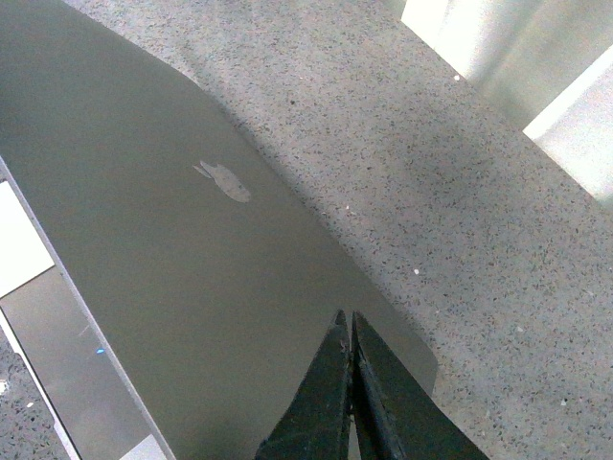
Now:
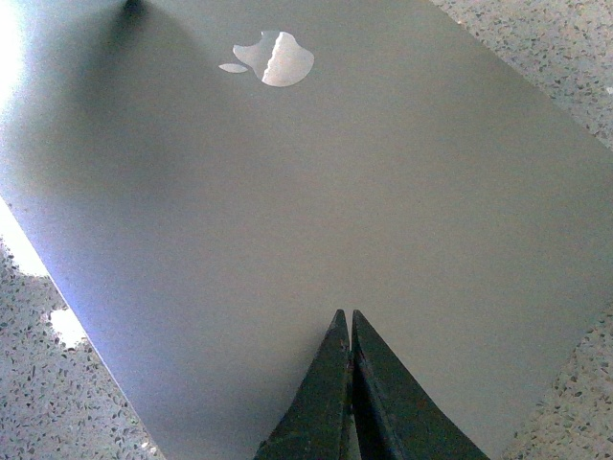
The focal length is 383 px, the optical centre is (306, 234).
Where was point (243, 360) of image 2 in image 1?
out of view
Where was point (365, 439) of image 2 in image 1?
on the gripper
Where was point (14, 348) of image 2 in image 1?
out of view
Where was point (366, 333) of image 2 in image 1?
on the gripper
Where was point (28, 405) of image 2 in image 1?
out of view
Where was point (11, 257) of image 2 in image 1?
out of view
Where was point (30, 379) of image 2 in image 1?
out of view
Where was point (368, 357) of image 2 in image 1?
on the gripper
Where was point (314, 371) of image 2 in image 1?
on the gripper
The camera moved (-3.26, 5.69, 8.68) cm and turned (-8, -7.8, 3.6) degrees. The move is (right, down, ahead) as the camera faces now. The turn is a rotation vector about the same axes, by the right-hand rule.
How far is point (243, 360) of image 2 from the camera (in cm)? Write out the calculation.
Same point in image 1: out of view, so can't triangulate
Estimated depth ≈ 12.6 cm
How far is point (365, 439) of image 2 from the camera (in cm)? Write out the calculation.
Same point in image 1: it moves with the camera, so can't triangulate
Estimated depth ≈ 7.8 cm
